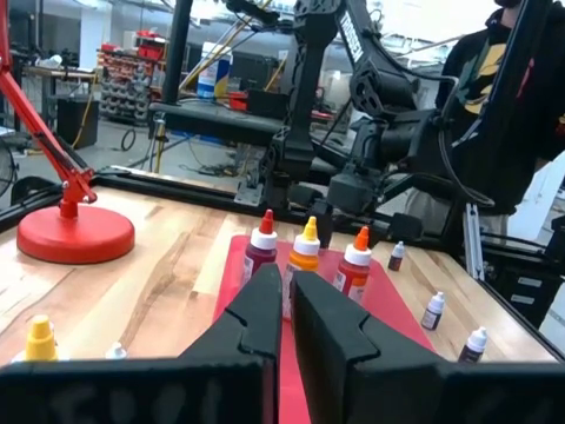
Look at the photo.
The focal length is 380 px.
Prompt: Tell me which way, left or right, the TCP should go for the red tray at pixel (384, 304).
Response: Right.

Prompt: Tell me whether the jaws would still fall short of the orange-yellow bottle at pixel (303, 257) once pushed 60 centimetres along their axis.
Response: No.

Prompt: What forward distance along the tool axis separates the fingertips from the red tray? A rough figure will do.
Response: 31 centimetres.

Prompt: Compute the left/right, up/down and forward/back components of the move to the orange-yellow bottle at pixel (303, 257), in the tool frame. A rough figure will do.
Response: 4 centimetres right / 13 centimetres down / 28 centimetres forward.

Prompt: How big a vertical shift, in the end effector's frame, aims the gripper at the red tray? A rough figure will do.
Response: 21 centimetres down.

